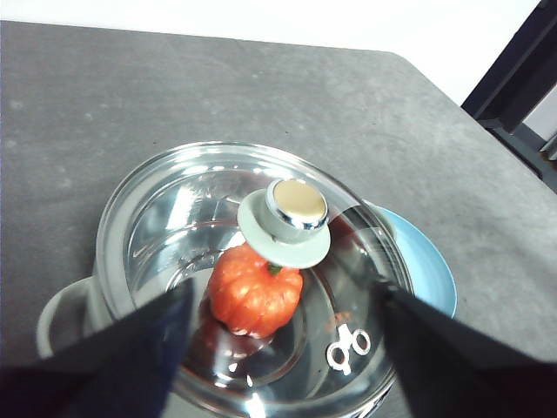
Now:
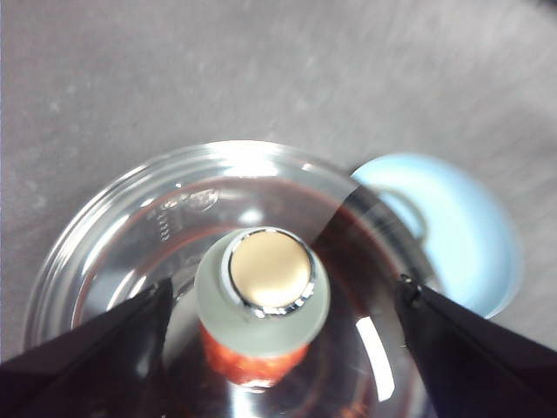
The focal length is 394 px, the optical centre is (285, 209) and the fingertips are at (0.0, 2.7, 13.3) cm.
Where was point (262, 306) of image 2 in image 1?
[295, 220]
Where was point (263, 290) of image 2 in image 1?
[294, 213]
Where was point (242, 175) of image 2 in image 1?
[264, 172]
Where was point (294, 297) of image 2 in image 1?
[315, 221]
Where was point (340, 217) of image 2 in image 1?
[339, 223]
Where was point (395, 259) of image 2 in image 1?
[379, 268]
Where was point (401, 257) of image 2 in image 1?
[384, 268]
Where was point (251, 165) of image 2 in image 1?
[274, 165]
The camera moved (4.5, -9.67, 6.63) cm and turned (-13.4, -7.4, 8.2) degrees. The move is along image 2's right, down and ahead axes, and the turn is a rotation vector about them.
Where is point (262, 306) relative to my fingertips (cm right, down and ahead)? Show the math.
In image 1: (295, 220)
Lens distortion: small
Without the rotation = (295, 220) rotated by (13.4, 7.4, -8.2) degrees = (342, 121)
Disparity in y = 121 - 306 = -185 px
Pixels from centre = 121 - 209 = -88 px
Depth = (focal length · move down - pixels from centre · move ahead) / disparity = (394 · (-9.67) - (-88) · 6.63) / (-185) = (-3809.98 - (-583.44)) / (-185) = -3226.54 / (-185) = 17.4 cm
Right of the camera = (x - centre x) · depth / focal length = (262 - 285) · 17.4 / 394 = -1.0 cm
Down from the camera = (y - centre y) · depth / focal length = (306 - 209) · 17.4 / 394 = 4.3 cm
Offset = (right, down, depth) - fingertips = (-1.0, 4.3, 17.4) - (0.0, 2.7, 13.3) = (-1.0, 1.6, 4.1) cm
Between the fingers? no
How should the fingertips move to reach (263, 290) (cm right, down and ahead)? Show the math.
In image 1: (294, 213)
Lens distortion: small
Without the rotation = (294, 213) rotated by (13.4, 7.4, -8.2) degrees = (340, 114)
Disparity in y = 114 - 290 = -176 px
Pixels from centre = 114 - 209 = -95 px
Depth = (focal length · move down - pixels from centre · move ahead) / disparity = (394 · (-9.67) - (-95) · 6.63) / (-176) = (-3809.98 - (-629.85)) / (-176) = -3180.13 / (-176) = 18.1 cm
Right of the camera = (x - centre x) · depth / focal length = (263 - 285) · 18.1 / 394 = -1.0 cm
Down from the camera = (y - centre y) · depth / focal length = (290 - 209) · 18.1 / 394 = 3.7 cm
Offset = (right, down, depth) - fingertips = (-1.0, 3.7, 18.1) - (0.0, 2.7, 13.3) = (-1.0, 1.0, 4.8) cm
Between the fingers? no
